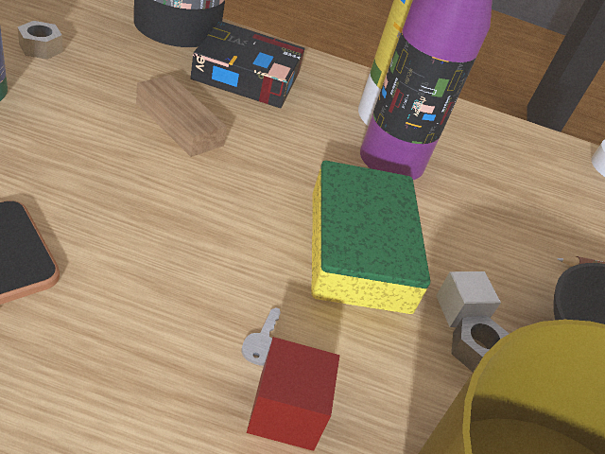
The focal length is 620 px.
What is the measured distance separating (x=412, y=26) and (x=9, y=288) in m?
0.32

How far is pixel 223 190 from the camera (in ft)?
1.55

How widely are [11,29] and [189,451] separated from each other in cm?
43.4

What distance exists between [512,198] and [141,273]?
0.33 metres

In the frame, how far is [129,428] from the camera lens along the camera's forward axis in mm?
325

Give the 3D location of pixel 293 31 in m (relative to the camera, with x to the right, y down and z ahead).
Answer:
(-0.039, -0.840, 2.682)

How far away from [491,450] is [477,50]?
10.98 inches

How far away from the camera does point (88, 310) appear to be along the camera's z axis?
1.216 ft

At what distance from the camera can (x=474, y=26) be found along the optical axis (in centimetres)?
43.8

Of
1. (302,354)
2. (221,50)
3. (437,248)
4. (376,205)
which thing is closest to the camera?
(302,354)

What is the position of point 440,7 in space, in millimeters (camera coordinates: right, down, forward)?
(97, -153, 434)

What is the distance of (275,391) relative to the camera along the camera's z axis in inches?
12.44

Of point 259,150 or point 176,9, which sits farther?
point 176,9

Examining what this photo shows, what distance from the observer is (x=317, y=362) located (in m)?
0.33

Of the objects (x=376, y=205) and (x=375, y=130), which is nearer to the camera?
(x=376, y=205)

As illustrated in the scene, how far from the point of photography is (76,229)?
1.357 ft

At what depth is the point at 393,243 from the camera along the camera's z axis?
1.382ft

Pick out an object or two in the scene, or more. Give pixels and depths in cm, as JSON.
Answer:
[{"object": "cube", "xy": [467, 296], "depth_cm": 41.0}, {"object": "key", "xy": [260, 340], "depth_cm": 37.9}, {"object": "sponge", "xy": [367, 239], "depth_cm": 41.8}, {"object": "block", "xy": [181, 114], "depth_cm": 49.6}]
